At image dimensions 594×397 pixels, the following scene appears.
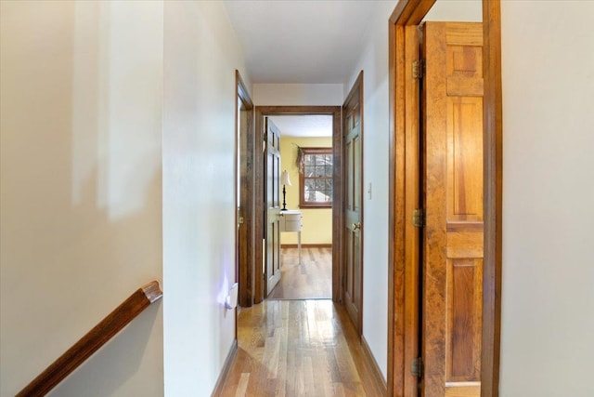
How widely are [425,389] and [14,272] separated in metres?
1.88

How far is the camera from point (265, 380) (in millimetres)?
1908

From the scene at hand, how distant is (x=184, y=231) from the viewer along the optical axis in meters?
1.21

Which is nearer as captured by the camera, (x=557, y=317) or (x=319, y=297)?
(x=557, y=317)

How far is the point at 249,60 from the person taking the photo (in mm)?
2697

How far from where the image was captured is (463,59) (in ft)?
4.91

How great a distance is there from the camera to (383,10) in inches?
68.6

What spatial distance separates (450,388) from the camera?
1526 millimetres

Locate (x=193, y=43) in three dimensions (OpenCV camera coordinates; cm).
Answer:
(-46, -69, 133)

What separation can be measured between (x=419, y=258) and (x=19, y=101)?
182 cm

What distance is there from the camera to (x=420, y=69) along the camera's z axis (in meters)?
1.52

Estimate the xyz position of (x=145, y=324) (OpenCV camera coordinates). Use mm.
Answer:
(-515, 429, 1009)

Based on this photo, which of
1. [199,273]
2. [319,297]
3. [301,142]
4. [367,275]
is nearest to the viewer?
[199,273]

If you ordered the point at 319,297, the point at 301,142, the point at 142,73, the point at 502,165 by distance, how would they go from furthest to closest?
the point at 301,142 → the point at 319,297 → the point at 142,73 → the point at 502,165

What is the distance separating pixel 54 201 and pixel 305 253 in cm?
512

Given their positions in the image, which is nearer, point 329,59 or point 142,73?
point 142,73

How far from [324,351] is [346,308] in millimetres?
857

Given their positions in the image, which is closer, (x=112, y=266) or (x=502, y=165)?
(x=502, y=165)

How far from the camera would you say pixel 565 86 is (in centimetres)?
61

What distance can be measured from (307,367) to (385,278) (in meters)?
0.88

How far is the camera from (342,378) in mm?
1925

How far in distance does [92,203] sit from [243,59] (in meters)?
2.03

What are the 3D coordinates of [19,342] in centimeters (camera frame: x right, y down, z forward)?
(-100, 52, 107)
